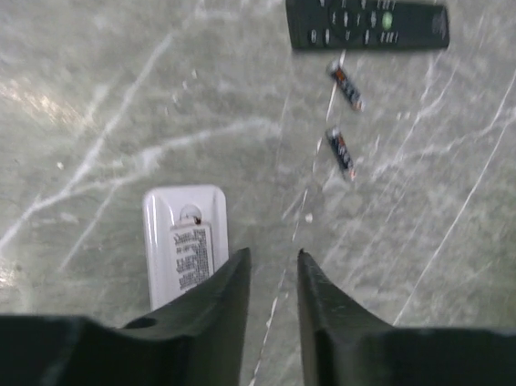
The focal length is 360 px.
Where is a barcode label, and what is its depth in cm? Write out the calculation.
Pixel: (191, 248)
Endpoints: (171, 258), (211, 256)
Apparent size = √((211 - 171)² + (258 - 256)²) = 40 px
Physical size ≈ 2.4 cm
Distance from the camera = focal length · physical size / apparent size = 360 · 2.4 / 40 = 21.6 cm
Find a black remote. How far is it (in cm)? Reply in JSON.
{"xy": [331, 23], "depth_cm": 24.7}
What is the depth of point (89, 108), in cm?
19.8
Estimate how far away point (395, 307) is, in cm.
32.9
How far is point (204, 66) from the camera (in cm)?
22.5
